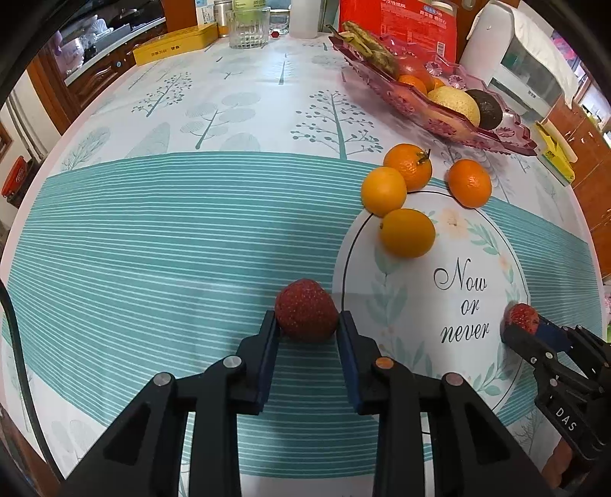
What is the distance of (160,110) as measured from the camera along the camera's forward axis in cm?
20.1

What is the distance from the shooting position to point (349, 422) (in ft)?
0.36

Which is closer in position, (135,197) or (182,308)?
(182,308)

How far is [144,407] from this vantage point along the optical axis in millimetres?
50

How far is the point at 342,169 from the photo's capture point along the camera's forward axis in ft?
0.58

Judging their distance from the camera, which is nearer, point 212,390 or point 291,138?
point 212,390

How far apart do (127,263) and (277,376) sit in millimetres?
128

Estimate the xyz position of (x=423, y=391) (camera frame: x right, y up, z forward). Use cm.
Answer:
(4.1, -4.6, 6.5)

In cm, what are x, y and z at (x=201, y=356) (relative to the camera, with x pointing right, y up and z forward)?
(-5.9, -5.6, 11.8)

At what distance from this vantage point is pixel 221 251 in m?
0.14

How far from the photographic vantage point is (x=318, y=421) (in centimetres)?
10.9

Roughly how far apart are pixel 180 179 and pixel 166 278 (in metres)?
0.08

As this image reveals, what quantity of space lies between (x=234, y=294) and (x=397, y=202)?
4.61 inches

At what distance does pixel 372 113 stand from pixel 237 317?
24.2cm

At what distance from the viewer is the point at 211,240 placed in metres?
0.14

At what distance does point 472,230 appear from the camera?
0.17 meters

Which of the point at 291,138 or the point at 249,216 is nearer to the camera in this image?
the point at 249,216
